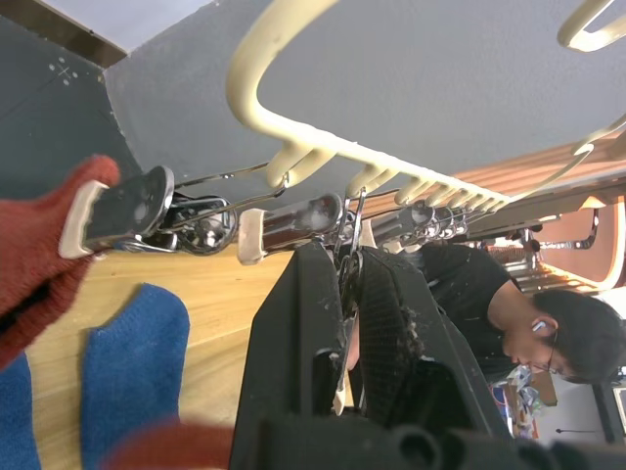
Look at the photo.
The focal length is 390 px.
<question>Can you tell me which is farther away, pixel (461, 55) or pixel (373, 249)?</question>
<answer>I think pixel (461, 55).</answer>
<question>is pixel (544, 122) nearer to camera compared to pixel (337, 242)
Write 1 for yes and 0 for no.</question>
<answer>0</answer>
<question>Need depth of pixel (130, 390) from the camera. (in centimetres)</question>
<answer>That's 28.7 cm.</answer>
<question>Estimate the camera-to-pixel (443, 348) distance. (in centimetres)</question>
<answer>Close to 6.4 cm.</answer>
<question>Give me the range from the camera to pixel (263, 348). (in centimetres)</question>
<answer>Roughly 6.4 cm from the viewpoint.</answer>
